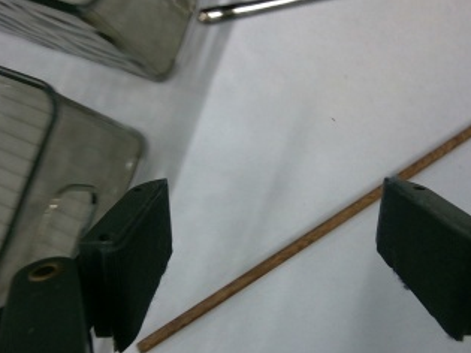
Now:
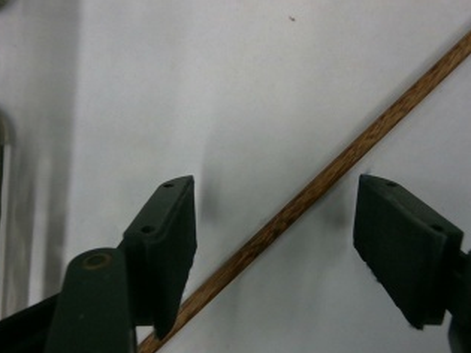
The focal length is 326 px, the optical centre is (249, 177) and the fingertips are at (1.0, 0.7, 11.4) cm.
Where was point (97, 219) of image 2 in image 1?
[186, 217]
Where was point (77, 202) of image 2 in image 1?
[174, 203]
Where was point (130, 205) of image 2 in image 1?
[208, 211]
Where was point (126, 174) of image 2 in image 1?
[211, 191]
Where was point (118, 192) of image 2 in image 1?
[203, 200]
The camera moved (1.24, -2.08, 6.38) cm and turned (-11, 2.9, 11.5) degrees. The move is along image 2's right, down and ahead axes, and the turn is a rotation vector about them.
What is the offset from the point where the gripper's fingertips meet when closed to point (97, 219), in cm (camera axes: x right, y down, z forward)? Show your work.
Same point in image 1: (186, 217)
Lens distortion: small
Corrected for the turn = (186, 217) rotated by (11, -2.9, -11.5) degrees = (172, 168)
Disparity in x = 172 - 97 = 75 px
Pixels from centre = 172 - 249 = -77 px
Depth = (focal length × move right - pixels from centre × move ahead) / disparity = (326 × 1.24 - (-77) × 6.38) / 75 = (404.24 - (-491.26)) / 75 = 895.5 / 75 = 11.9 cm
Right of the camera = (x - centre x) × depth / focal length = (97 - 249) × 11.9 / 326 = -5.5 cm
Down from the camera = (y - centre y) × depth / focal length = (219 - 177) × 11.9 / 326 = 1.5 cm
Offset = (right, down, depth) - fingertips = (-5.5, 1.5, 11.9) - (1.0, 0.7, 11.4) = (-6.5, 0.8, 0.5) cm
If I closed now, would that point be between the fingertips? no
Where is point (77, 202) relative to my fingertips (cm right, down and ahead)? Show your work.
Same point in image 1: (174, 203)
Lens distortion: small
Corrected for the turn = (174, 203) rotated by (11, -2.9, -11.5) degrees = (157, 157)
Disparity in x = 157 - 77 = 80 px
Pixels from centre = 157 - 249 = -92 px
Depth = (focal length × move right - pixels from centre × move ahead) / disparity = (326 × 1.24 - (-92) × 6.38) / 80 = (404.24 - (-586.96)) / 80 = 991.2 / 80 = 12.4 cm
Right of the camera = (x - centre x) × depth / focal length = (77 - 249) × 12.4 / 326 = -6.5 cm
Down from the camera = (y - centre y) × depth / focal length = (202 - 177) × 12.4 / 326 = 1.0 cm
Offset = (right, down, depth) - fingertips = (-6.5, 1.0, 12.4) - (1.0, 0.7, 11.4) = (-7.5, 0.3, 1.0) cm
If I closed now, would that point be between the fingertips? no
